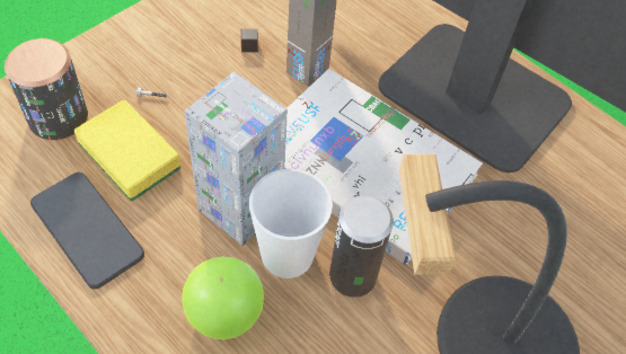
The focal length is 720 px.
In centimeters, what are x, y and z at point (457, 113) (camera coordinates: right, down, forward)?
(18.7, -8.3, 93.8)

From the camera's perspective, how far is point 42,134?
34.56 inches

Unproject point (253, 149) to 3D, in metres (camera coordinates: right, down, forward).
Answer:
(-0.058, -0.027, 0.692)

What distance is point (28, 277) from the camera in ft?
5.880

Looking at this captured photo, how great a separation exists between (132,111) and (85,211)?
0.458 ft

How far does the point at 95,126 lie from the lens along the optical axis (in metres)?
0.869

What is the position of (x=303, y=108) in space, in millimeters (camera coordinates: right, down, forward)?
(-11, -86, 907)

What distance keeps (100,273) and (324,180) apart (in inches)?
10.70

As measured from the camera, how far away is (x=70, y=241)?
806mm

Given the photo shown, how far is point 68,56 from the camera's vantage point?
0.825m

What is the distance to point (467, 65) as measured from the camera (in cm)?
89.7

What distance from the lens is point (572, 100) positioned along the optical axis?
3.198 feet

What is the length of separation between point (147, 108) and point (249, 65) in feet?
0.497

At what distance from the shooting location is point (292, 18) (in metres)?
0.883

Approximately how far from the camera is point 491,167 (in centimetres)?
90.6
